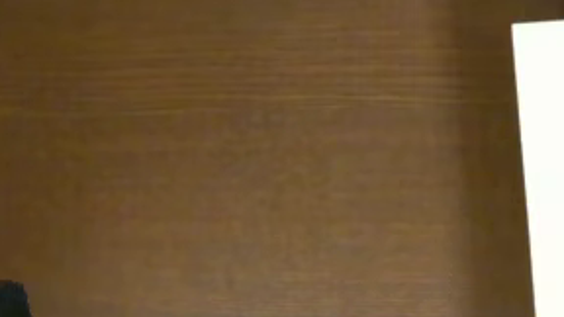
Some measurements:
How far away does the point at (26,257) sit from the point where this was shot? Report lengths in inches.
About 18.1 in
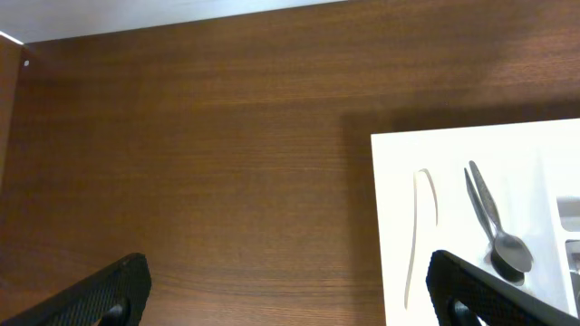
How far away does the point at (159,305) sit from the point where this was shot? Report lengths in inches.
About 16.2 in
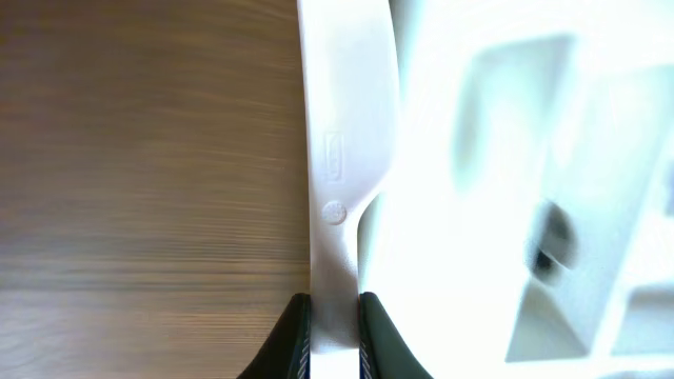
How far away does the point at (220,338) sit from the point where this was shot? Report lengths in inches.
About 8.6 in
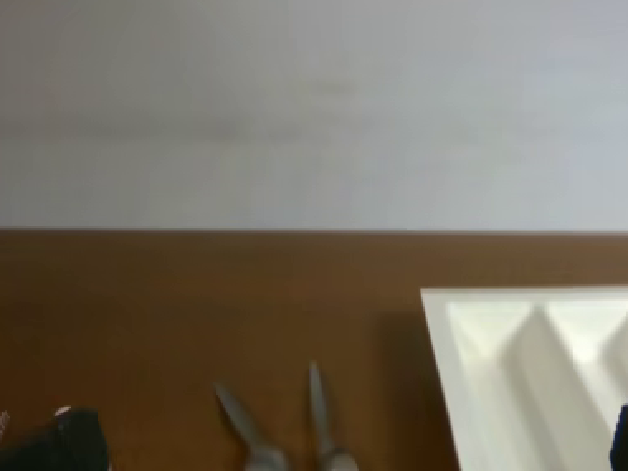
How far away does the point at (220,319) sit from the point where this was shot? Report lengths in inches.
About 19.6 in
